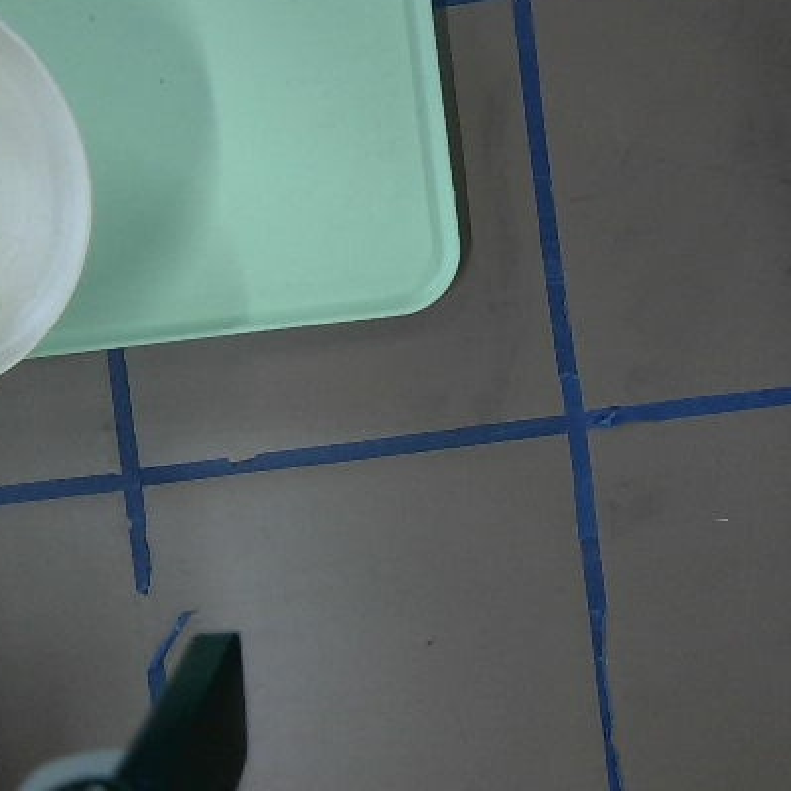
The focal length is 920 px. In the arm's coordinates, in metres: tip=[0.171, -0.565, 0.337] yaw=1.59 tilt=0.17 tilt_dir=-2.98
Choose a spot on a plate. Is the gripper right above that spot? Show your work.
Plate: pixel (16, 148)
Spot straight below the gripper: (491, 464)
Gap right in the picture ≈ -0.257 m
Gap up in the picture ≈ 0.178 m
Picture right, in the arm's axes = (cos(yaw), sin(yaw)) = (cos(1.59), sin(1.59)) = (-0.019, 1.000)
Picture up, in the arm's axes = (-sin(yaw), cos(yaw)) = (-1.000, -0.019)
Move = gap right · picture right + gap up · picture up = -0.257 · (-0.019, 1.000) + 0.178 · (-1.000, -0.019) = (-0.173, -0.260) m
New position = tip + move = (0.171, -0.565) + (-0.173, -0.260) = (-0.002, -0.825) m
Length of the move = √((-0.173)² + (-0.260)²) = 0.312 m
Lined up (within 0.02 m)? 0.312 ≥ 0.02, so no
